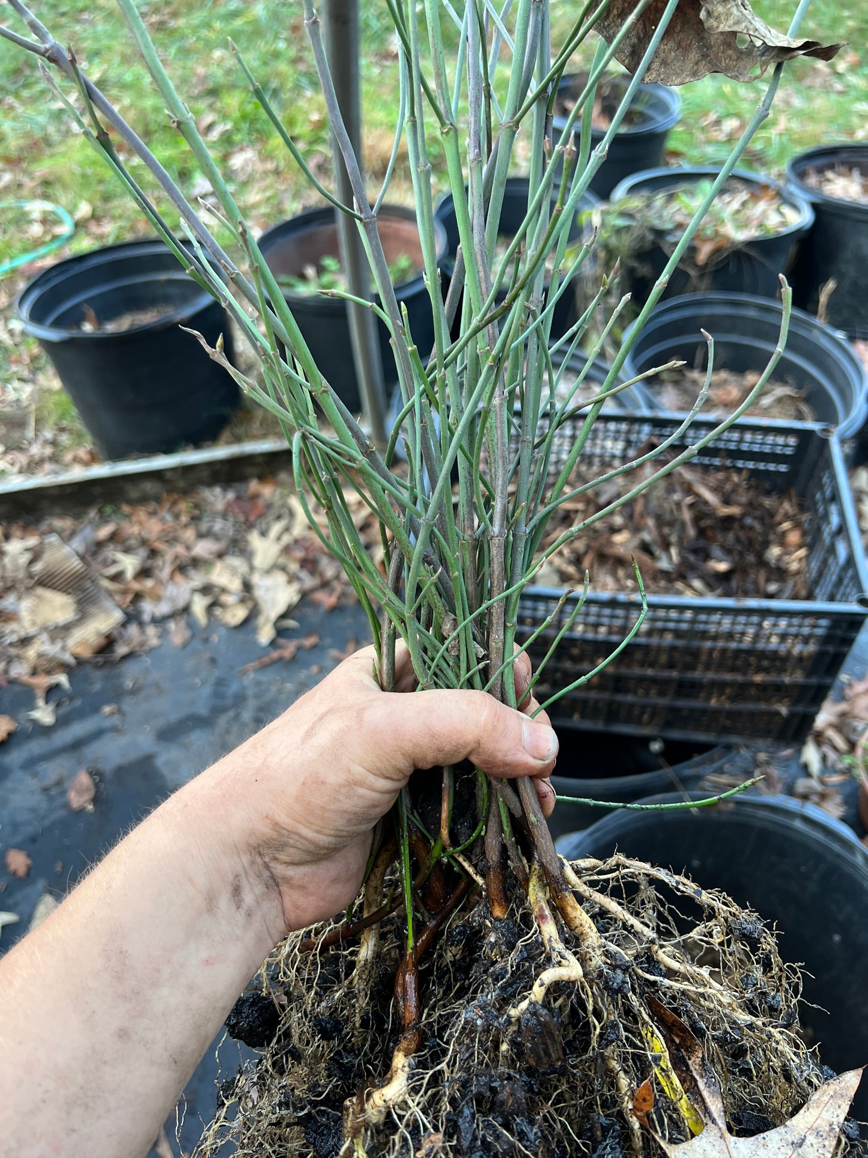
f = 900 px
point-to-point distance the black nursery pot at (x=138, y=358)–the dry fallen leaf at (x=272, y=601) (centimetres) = 30
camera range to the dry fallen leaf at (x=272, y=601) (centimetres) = 95
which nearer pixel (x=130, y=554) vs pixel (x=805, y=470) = pixel (x=805, y=470)
